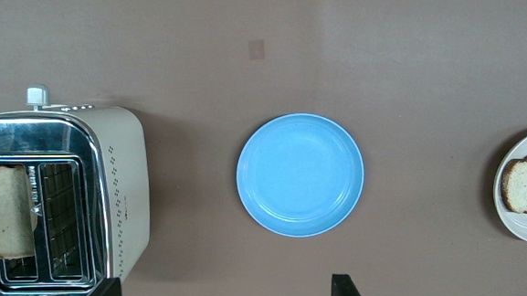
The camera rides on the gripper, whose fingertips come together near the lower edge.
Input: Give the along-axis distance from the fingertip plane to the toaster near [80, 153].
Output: 0.221 meters.
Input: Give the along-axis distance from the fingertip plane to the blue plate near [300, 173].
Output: 0.403 meters.
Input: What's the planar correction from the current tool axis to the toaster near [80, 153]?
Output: Left by 0.174 meters / up by 0.040 meters.
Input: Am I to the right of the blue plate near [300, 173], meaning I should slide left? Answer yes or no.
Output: No.
